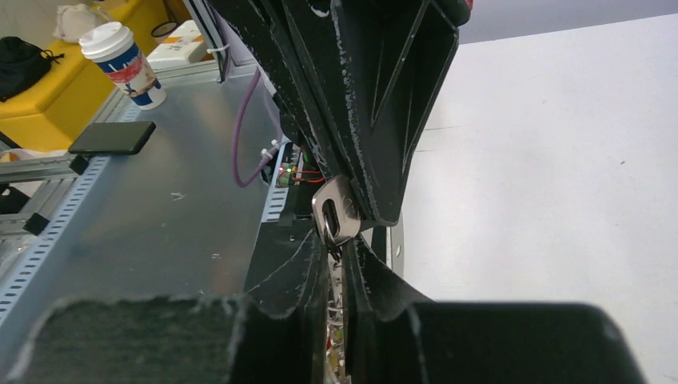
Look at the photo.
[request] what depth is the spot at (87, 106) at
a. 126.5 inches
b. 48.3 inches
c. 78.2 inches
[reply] c
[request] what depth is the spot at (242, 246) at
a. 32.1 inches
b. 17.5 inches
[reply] b
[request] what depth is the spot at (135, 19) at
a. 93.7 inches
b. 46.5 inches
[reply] a
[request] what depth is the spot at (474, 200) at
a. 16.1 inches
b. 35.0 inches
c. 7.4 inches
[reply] a
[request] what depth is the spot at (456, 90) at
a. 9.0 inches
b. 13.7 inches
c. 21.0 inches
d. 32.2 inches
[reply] c
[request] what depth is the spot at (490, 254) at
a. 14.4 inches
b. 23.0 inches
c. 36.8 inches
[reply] a
